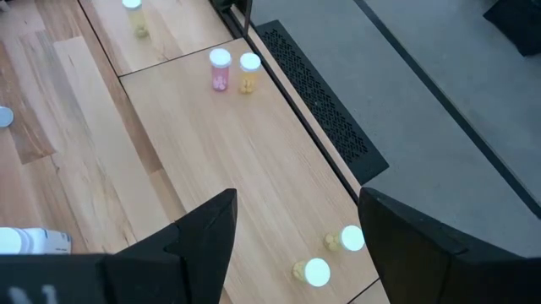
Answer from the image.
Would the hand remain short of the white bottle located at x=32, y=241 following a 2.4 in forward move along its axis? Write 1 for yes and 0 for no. 1
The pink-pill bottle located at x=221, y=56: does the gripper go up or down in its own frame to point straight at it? Up.
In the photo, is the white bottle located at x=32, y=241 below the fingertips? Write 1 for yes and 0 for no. 1.
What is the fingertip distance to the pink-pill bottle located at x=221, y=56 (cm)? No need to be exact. About 29 cm.
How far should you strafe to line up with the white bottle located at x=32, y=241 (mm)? 252 mm to the left.
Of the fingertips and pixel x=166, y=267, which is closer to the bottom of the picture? Pixel x=166, y=267.
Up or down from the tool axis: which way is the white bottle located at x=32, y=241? Down.
